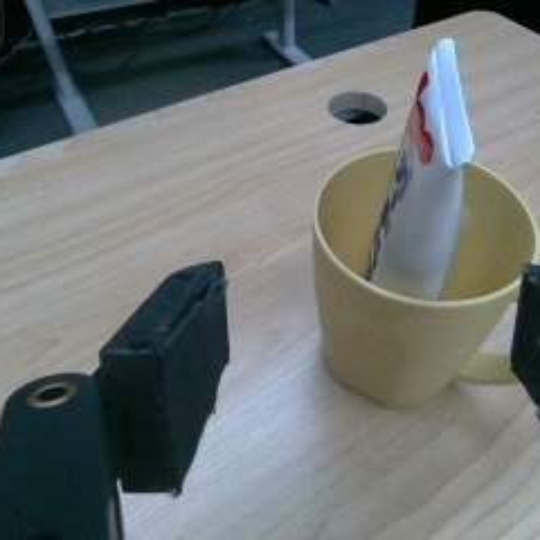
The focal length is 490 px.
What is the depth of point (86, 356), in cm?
25.6
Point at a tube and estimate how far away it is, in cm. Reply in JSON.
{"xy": [426, 190], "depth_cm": 13.7}
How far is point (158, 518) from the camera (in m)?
0.21
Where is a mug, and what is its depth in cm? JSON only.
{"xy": [388, 338], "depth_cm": 18.4}
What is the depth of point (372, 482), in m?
0.22
